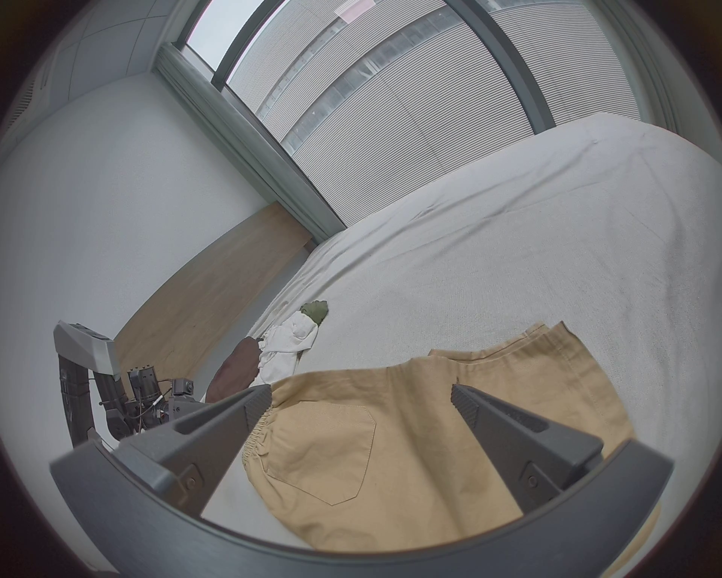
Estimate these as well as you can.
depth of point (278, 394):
27.7 cm
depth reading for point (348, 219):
133.8 cm
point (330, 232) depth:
136.4 cm
